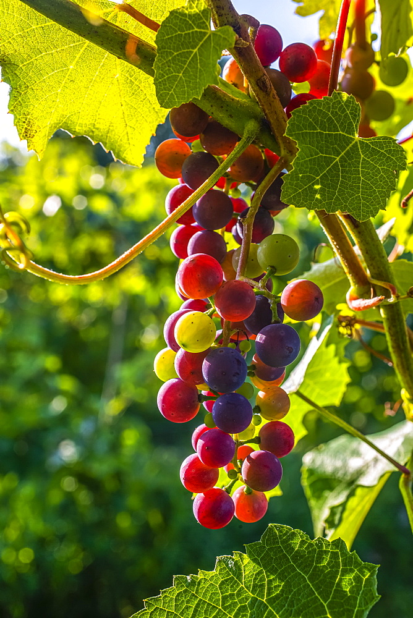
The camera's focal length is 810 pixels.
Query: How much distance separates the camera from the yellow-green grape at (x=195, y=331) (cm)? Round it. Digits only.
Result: 27
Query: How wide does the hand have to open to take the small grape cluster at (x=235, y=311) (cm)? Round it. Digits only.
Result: 5
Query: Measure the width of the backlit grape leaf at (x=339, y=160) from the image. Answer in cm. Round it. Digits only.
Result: 4
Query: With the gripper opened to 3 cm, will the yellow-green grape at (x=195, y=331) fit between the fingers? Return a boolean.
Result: true
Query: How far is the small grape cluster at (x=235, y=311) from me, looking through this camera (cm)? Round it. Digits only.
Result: 26
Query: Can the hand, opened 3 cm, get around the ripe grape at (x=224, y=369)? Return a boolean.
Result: true
